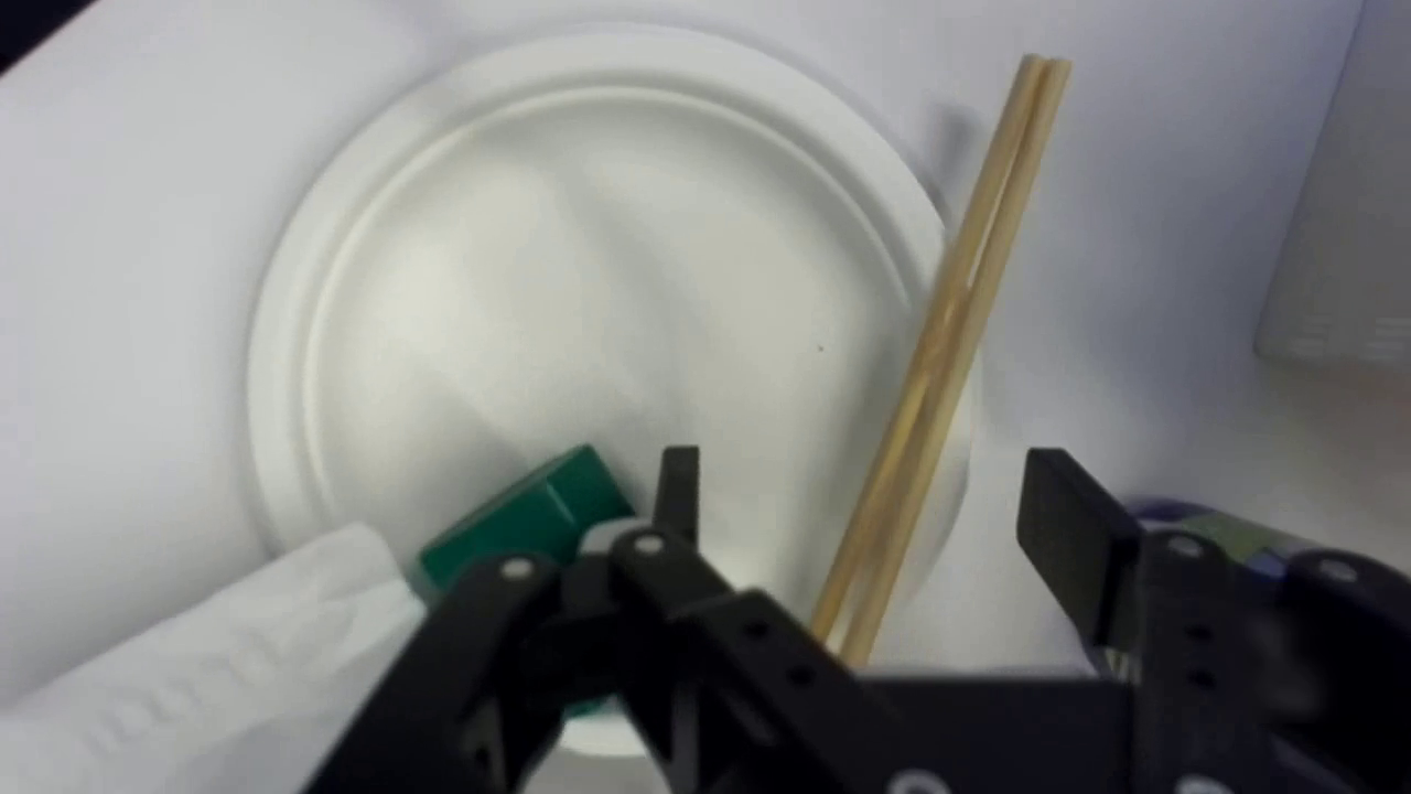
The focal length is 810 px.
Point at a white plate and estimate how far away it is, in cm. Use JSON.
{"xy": [606, 66], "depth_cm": 18.2}
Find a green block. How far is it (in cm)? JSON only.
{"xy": [529, 518], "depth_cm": 15.7}
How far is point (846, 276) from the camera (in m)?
0.19
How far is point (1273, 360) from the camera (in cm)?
21.4
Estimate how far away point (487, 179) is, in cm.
17.2
